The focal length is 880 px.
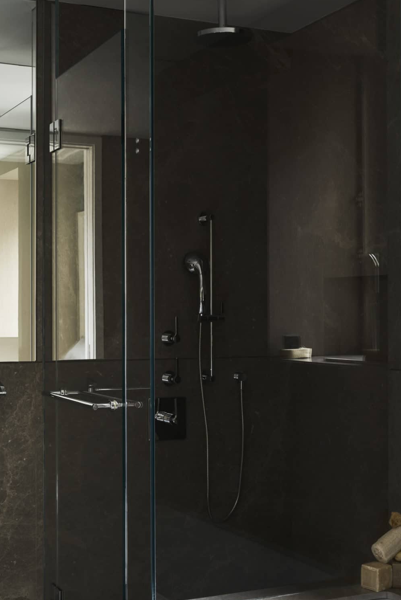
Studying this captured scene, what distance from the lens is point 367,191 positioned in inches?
110

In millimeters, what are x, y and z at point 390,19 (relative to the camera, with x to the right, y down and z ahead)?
(605, -893, 2849)

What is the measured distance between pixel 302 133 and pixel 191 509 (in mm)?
1176

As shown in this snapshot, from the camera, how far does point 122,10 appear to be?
10.2ft

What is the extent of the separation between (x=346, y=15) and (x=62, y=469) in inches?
72.6

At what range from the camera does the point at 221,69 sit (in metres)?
2.60

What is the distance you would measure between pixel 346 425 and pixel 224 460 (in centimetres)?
43

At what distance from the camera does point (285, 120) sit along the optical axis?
2689 mm

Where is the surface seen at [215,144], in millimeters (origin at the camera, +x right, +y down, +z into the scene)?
(43, -450, 2590)

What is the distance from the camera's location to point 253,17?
267 cm

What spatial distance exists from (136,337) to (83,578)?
3.28 feet

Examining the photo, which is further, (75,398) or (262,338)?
(75,398)

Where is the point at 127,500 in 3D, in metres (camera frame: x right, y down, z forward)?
(-0.22, 0.61, 2.67)

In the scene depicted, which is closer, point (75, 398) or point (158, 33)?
point (158, 33)

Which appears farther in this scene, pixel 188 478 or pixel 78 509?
pixel 78 509

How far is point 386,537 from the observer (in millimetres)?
2725

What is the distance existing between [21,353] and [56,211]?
1.84 feet

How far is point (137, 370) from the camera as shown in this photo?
2.60 meters

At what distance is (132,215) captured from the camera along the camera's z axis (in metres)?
2.64

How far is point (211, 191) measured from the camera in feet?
8.47

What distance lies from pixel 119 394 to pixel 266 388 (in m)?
0.47
